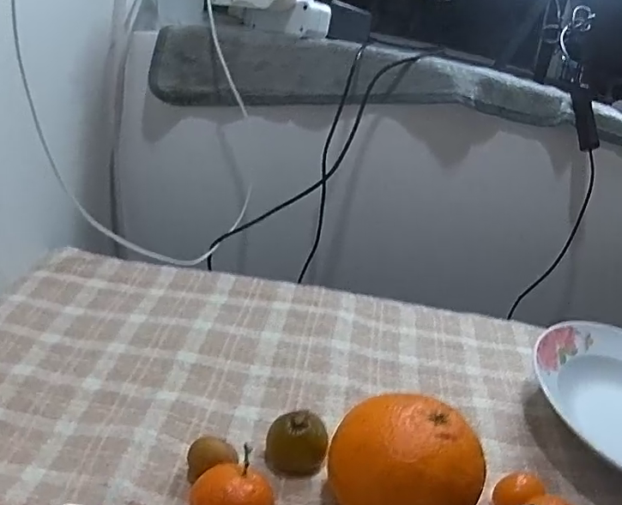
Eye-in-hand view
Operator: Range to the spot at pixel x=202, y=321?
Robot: 36.9 centimeters
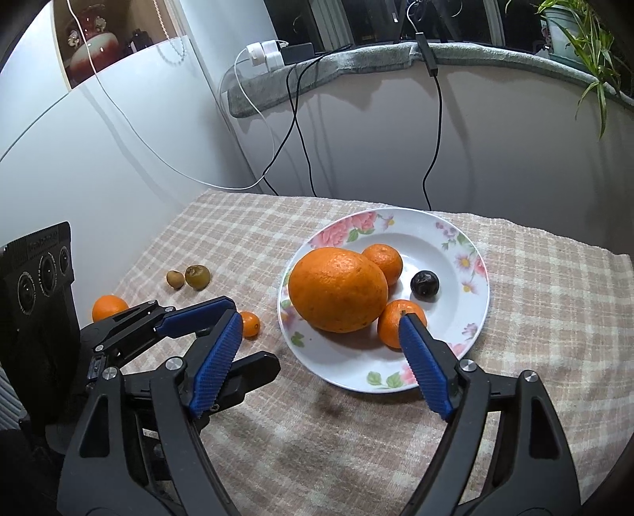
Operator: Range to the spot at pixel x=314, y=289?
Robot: 15.3 centimeters
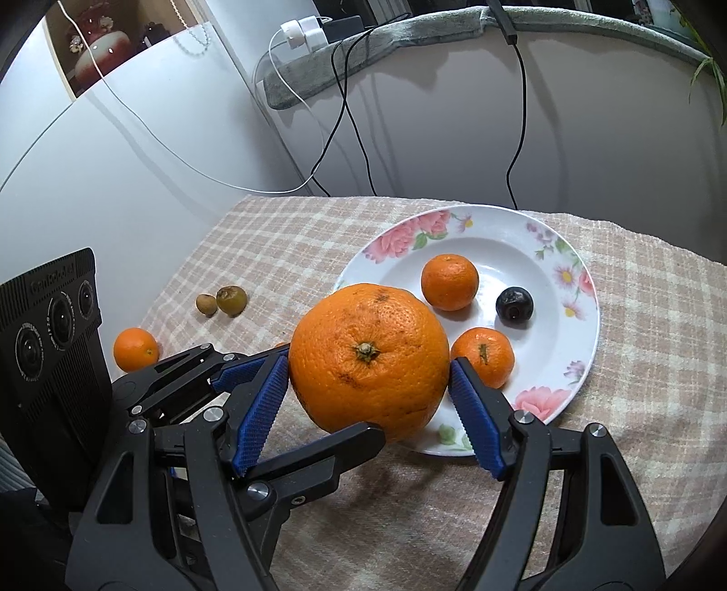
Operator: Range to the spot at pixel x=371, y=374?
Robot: 9.6 centimeters
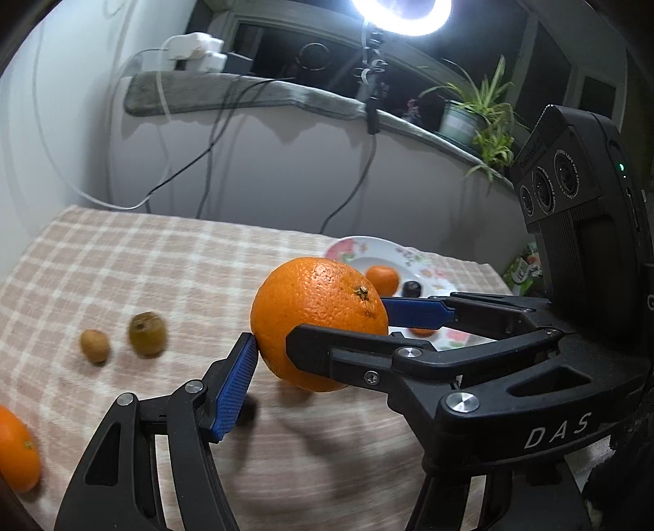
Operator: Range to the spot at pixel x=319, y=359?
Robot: 8.8 centimeters
